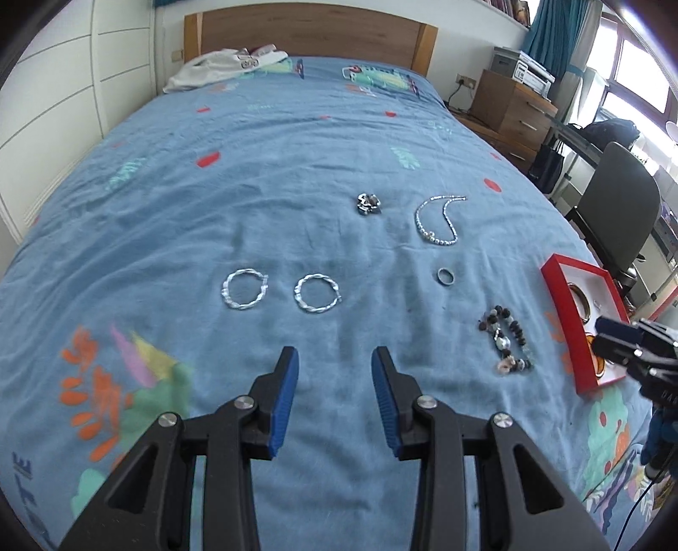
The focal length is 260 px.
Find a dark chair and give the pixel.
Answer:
(614,211)

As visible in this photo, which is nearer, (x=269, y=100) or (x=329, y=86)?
(x=269, y=100)

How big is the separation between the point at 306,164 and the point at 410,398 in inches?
14.07

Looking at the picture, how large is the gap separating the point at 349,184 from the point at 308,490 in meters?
0.347

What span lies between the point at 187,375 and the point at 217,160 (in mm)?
325

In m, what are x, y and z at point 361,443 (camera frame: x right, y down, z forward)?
(0.019, 0.116, 0.166)

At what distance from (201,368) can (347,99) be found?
2.813 ft

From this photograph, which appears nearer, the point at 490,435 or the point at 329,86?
the point at 490,435

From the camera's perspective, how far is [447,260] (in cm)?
27.7

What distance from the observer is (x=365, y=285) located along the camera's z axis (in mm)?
244

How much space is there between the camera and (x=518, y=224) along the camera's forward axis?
0.369 meters

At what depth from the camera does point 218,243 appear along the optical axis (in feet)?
0.810

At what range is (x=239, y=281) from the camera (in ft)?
0.744

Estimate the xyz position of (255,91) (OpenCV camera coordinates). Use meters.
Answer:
(-0.279, -0.672, 0.685)

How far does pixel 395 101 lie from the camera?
2.647 ft

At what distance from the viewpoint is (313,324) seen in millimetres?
216

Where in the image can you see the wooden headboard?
(309,30)

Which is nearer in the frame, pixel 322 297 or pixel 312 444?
pixel 312 444

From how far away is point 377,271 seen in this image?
254mm

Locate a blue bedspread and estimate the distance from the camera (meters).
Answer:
[296, 161], 0.359 meters
